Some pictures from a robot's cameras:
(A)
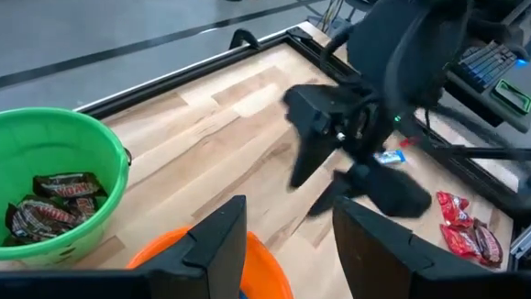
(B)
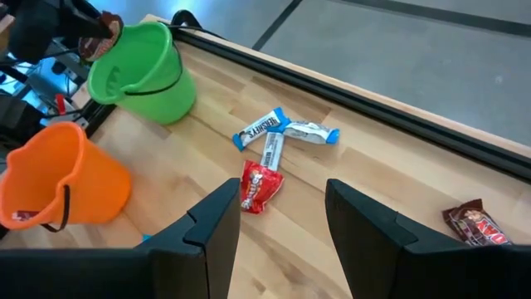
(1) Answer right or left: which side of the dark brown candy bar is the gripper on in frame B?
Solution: Left
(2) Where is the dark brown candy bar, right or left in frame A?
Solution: Left
